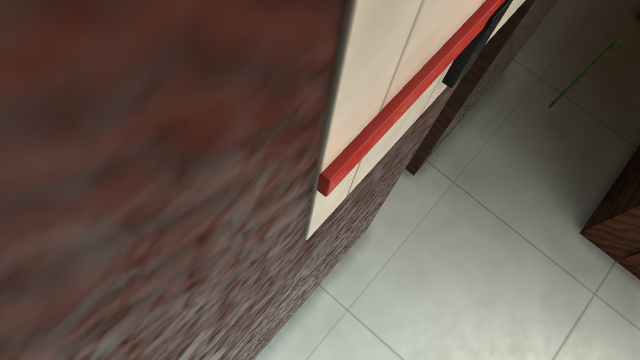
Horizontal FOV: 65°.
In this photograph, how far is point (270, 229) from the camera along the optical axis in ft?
1.346

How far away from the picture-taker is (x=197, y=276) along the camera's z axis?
0.325 meters

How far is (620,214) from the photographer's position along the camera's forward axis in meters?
1.572

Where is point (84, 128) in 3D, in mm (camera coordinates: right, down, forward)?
(-61, -13, 131)

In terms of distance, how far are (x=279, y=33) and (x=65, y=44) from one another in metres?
0.090

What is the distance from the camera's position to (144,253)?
224 millimetres

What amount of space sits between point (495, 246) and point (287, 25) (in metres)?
1.705

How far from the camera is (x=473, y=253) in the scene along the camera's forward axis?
1733 millimetres

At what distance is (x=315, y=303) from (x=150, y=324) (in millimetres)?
1361

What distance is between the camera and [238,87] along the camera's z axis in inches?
7.36

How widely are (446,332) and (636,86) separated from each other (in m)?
1.285

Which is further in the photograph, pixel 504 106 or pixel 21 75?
pixel 504 106

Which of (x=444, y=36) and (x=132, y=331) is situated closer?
(x=132, y=331)

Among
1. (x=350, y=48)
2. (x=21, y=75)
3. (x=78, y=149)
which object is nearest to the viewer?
(x=21, y=75)

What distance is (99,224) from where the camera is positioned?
0.565ft

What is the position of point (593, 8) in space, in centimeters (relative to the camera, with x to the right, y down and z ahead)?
(116.5, -73.1, 215.3)

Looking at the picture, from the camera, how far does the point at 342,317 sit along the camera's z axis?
162.5 cm

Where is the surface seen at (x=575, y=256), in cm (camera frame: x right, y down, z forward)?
(88.8, 26.6, 175.7)

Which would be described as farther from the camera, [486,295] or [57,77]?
[486,295]

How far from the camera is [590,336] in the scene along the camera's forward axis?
1663 millimetres

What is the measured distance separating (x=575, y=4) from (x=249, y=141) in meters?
2.340

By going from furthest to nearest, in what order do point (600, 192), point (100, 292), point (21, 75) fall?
point (600, 192)
point (100, 292)
point (21, 75)
